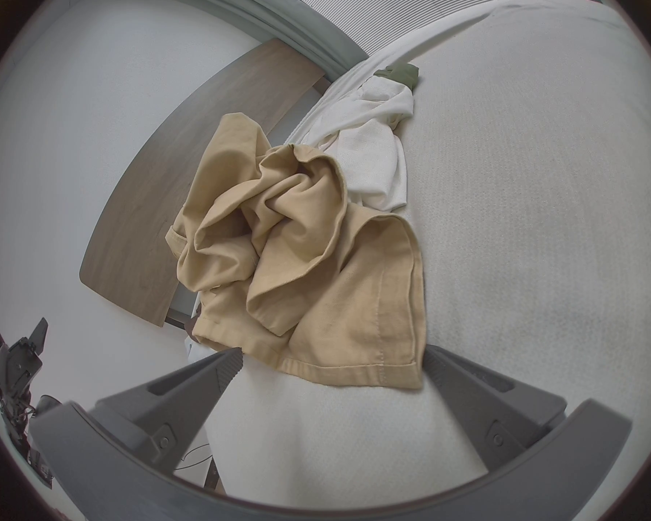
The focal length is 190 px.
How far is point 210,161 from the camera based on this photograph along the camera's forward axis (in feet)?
0.397

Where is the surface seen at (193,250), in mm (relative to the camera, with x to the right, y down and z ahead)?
(-99, -7, 124)

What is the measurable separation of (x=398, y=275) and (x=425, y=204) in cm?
5.0

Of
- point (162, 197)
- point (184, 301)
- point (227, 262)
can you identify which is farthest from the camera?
point (184, 301)

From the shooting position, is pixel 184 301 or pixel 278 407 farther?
pixel 184 301

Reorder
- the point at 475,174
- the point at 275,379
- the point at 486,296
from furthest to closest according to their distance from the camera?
the point at 275,379 → the point at 475,174 → the point at 486,296

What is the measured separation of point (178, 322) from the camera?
57.2 centimetres

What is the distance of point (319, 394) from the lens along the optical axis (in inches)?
4.17

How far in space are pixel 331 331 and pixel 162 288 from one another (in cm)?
72.3

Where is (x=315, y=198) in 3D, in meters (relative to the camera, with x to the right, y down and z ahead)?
(-0.007, -0.039, 0.113)

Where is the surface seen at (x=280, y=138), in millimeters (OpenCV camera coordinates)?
(-208, -556, 754)

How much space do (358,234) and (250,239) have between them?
0.080m

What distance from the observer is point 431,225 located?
0.099m

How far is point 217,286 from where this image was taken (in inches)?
5.18

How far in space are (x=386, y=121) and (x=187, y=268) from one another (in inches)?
8.45

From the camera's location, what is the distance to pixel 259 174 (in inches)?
5.22

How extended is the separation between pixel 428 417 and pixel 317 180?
5.70 inches

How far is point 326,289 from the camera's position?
0.409 ft

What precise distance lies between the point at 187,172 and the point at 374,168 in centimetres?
73.5

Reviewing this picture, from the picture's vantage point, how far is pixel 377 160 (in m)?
0.131

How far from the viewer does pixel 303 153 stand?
12.0cm

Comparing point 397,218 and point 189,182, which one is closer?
point 397,218

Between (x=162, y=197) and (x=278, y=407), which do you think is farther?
(x=162, y=197)
